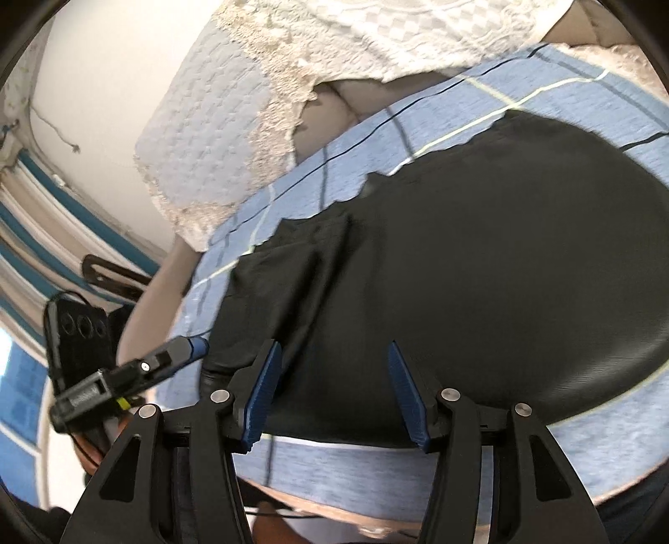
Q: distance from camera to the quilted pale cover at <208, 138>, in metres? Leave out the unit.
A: 0.56
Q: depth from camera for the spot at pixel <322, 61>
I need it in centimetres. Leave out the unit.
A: 40
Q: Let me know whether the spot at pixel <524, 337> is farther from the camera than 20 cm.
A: No.
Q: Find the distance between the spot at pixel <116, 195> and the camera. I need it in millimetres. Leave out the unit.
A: 1065
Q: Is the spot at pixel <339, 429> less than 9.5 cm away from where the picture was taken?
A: No.
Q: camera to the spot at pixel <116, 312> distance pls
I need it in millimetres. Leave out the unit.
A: 1018
